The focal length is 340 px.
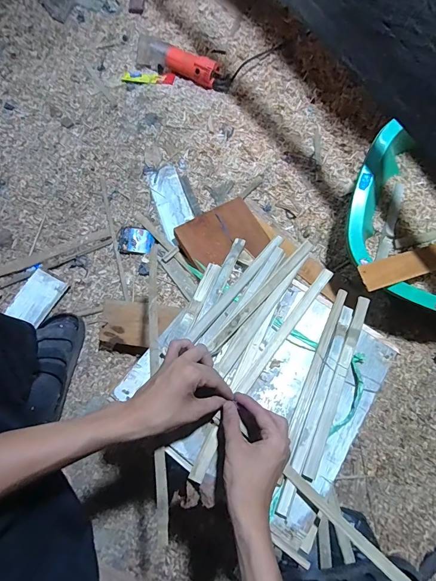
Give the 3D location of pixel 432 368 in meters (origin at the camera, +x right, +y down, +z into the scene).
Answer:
(0.526, 0.191, 0.825)

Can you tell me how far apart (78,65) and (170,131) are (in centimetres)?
42.5

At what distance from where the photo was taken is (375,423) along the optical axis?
2.588ft

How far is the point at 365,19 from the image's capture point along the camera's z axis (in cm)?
56.6

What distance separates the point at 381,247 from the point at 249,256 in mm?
353

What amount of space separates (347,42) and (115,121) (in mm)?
689

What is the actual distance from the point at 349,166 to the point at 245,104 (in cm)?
38.6

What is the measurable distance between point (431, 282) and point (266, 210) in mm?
440

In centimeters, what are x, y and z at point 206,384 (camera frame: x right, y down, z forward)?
(-1.4, 11.4, 40.8)

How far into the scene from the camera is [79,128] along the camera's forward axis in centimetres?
101.1

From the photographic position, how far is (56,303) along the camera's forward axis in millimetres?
821

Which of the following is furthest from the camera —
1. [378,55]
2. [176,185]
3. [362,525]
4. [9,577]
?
[176,185]

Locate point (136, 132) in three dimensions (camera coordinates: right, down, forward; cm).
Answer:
(-24.1, -46.8, 99.5)

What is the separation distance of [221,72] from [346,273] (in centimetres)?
75.0

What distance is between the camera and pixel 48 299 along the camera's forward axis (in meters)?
0.809

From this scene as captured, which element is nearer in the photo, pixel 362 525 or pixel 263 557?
pixel 263 557

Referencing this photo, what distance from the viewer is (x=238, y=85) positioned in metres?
1.068

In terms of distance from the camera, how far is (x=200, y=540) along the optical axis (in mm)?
679

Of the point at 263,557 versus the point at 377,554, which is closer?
the point at 263,557

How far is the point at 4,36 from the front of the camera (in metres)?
1.108

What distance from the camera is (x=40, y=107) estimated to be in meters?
1.030

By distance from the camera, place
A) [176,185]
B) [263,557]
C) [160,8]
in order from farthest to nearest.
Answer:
[160,8] > [176,185] > [263,557]

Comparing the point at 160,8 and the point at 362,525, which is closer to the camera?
the point at 362,525
